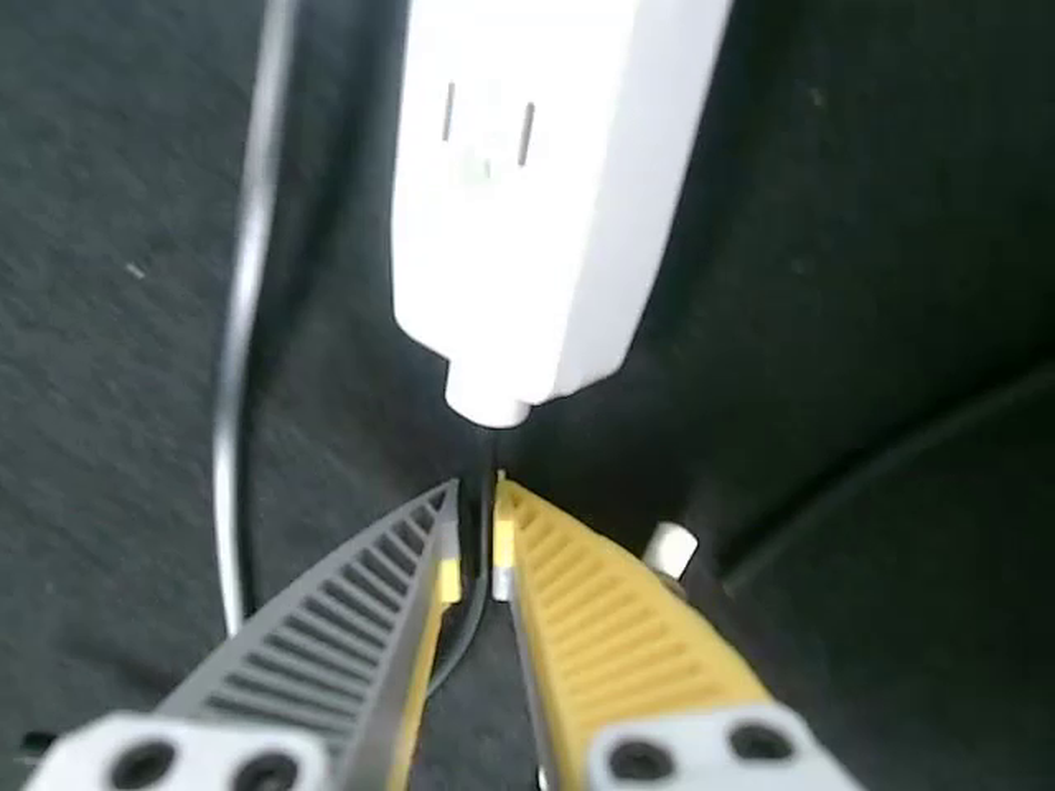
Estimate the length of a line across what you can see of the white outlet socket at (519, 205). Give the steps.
True span ≈ 3.4 cm
Edge pixels: (393, 194), (671, 219)
Span in the image = √((671 − 393)² + (219 − 194)²) = 279 px
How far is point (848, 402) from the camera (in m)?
0.103
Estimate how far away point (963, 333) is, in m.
0.099
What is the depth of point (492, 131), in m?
0.082
